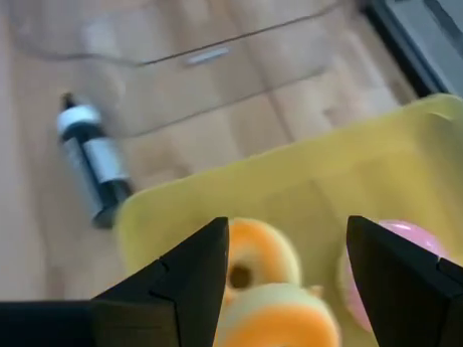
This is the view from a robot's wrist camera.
Question: Sweeping the gripper from the image's right edge toward its left edge, which object does it meet first, the pink-frosted donut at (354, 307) or the small dark bottle at (88, 146)?
Answer: The pink-frosted donut

Question: Knock the small dark bottle at (88, 146) into the pink-frosted donut: which way does the pink-frosted donut go on camera, right or left?
Answer: Right

